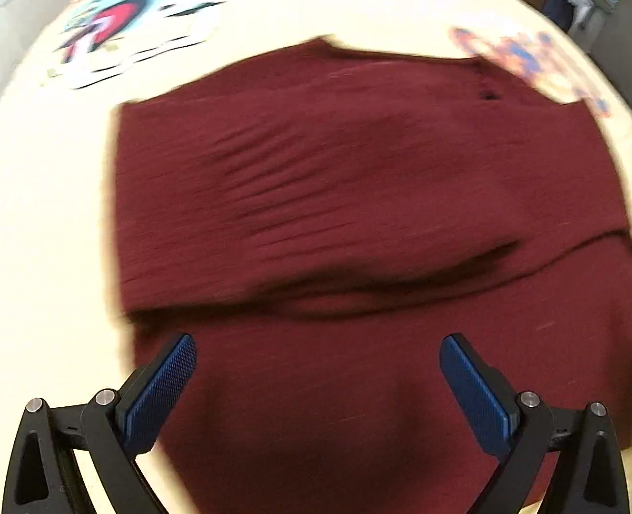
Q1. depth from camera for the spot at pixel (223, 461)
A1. about 124 millimeters

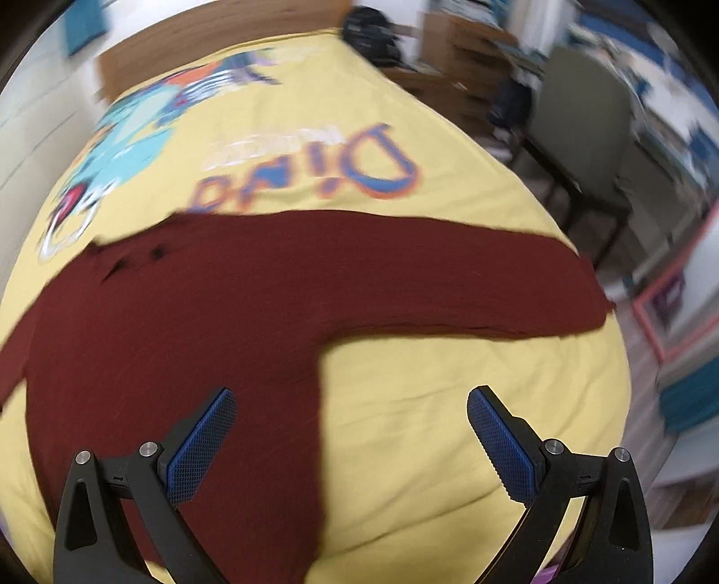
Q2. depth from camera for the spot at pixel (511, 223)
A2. about 344 millimeters

